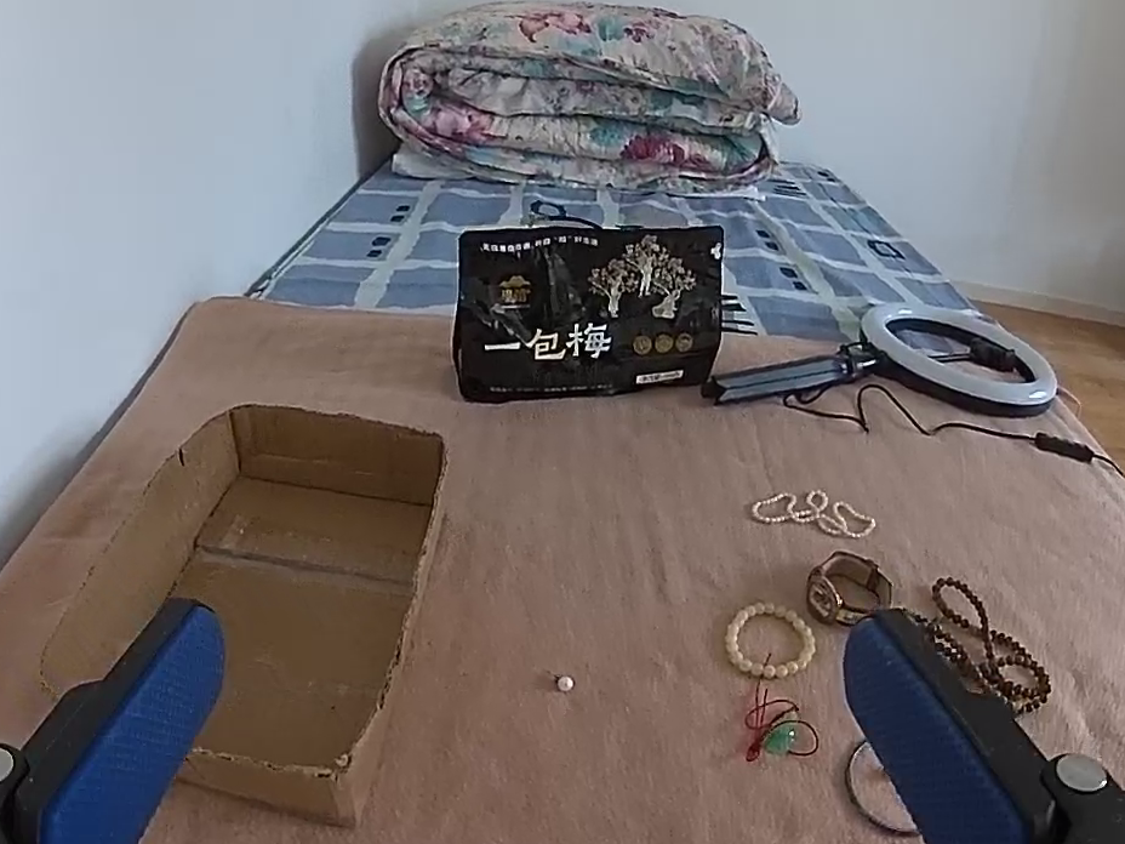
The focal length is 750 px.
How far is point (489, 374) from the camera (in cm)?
63.6
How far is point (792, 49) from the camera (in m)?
1.571
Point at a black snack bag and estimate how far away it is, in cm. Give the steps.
Position in the image: (561, 312)
Endpoints: (588, 227), (588, 394)
Size in the image = 394 - 227 = 167 px
Physical size ≈ 14.7 cm
Distance from the camera = focal length · physical size / size in the image = 750 · 14.7 / 167 = 66.0 cm
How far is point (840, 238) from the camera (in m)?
1.199
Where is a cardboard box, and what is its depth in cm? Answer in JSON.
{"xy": [292, 520], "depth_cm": 48.8}
